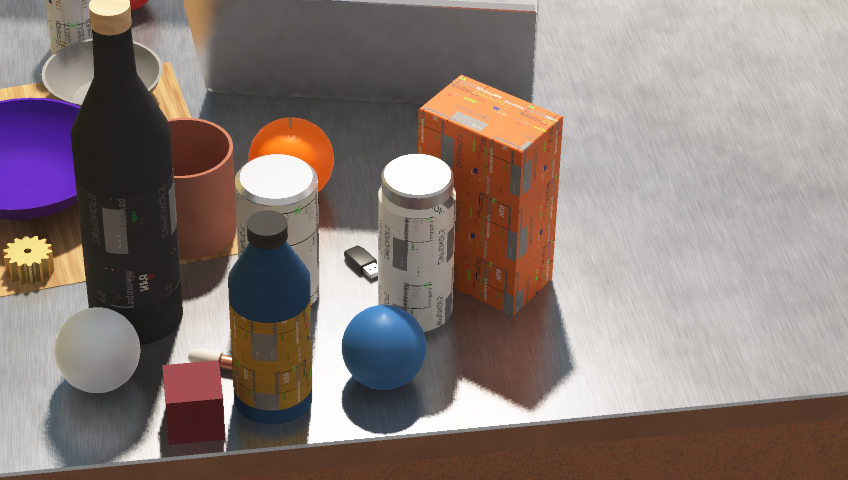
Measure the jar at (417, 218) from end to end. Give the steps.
Actual size ≈ 13.6 cm
Edges: (417, 154), (417, 319)
Size in pixels = 319 − 154 = 165 px
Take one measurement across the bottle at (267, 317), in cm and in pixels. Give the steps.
Actual size ≈ 6.0 cm
Edges: (230, 319), (310, 315)
Size in pixels = √((310 − 230)² + (319 − 315)²) = 80 px
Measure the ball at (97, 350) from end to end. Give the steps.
Actual size ≈ 6.6 cm
Edges: (97, 307), (97, 392)
Size in pixels = 392 − 307 = 85 px
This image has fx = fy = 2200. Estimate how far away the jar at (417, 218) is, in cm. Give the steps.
Distance = focal length × actual size ÷ size in pixels = 2200 × 13.6 ÷ 165 = 181.3 cm
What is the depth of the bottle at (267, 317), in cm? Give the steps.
Distance = focal length × actual size ÷ size in pixels = 2200 × 6.0 ÷ 80 = 165.0 cm
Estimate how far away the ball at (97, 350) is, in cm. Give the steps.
Distance = focal length × actual size ÷ size in pixels = 2200 × 6.6 ÷ 85 = 170.8 cm
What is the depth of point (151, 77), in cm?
203.4
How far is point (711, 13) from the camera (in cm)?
216.9
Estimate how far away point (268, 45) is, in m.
1.952
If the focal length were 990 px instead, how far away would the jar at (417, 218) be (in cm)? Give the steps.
Distance = focal length × actual size ÷ size in pixels = 990 × 13.6 ÷ 165 = 81.6 cm
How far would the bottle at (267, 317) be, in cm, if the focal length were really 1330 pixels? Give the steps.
Distance = focal length × actual size ÷ size in pixels = 1330 × 6.0 ÷ 80 = 99.8 cm
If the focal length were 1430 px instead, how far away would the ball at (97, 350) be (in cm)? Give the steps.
Distance = focal length × actual size ÷ size in pixels = 1430 × 6.6 ÷ 85 = 111.0 cm
